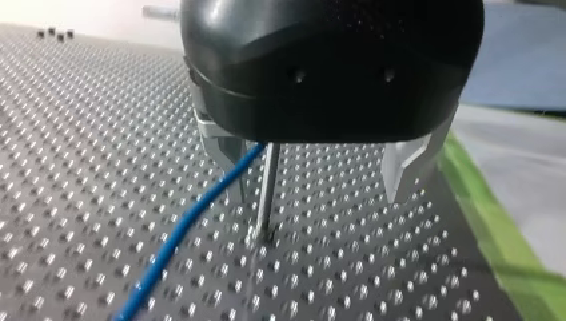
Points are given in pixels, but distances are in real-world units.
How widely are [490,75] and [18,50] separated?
76.6cm

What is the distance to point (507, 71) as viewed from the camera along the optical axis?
768 mm

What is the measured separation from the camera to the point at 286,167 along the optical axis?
1.153ft

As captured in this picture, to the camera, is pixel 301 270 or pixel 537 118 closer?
pixel 301 270

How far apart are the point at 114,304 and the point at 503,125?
57.0cm

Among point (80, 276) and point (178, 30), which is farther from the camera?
point (178, 30)

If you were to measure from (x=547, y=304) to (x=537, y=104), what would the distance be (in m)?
0.551

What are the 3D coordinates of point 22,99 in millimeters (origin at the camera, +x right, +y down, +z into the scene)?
(-258, -71, 395)

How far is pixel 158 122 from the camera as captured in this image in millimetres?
396

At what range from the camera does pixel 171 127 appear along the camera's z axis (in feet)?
1.280

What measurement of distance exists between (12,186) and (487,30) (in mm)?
961

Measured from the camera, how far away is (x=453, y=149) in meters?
0.453

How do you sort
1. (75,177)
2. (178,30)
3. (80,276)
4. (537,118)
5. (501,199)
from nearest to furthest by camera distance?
(80,276) < (75,177) < (501,199) < (537,118) < (178,30)

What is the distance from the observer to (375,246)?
270 millimetres

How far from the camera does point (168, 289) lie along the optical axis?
0.209 meters

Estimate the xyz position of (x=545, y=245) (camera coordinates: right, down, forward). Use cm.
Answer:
(19.4, 5.4, 30.7)

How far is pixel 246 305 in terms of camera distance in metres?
0.208

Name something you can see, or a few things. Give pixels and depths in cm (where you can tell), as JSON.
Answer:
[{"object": "thin post", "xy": [267, 186], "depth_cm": 24.5}, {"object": "blue cable", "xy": [180, 226]}]
